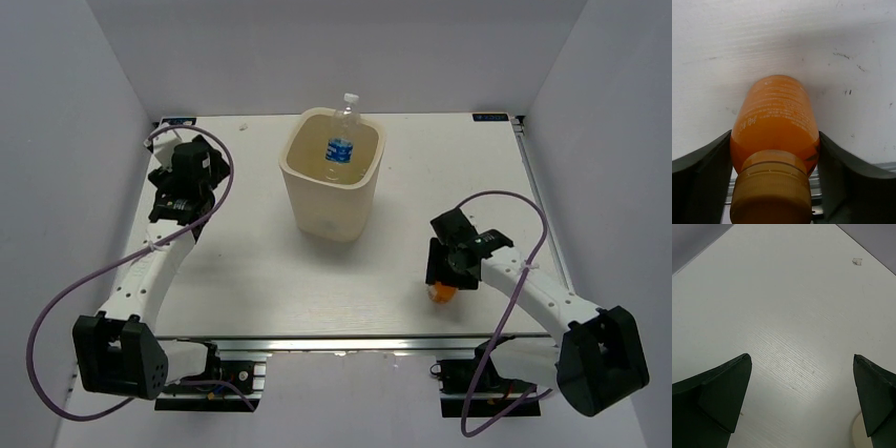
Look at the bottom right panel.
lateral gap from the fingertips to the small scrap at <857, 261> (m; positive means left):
-0.13
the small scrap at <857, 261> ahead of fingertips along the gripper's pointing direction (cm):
37
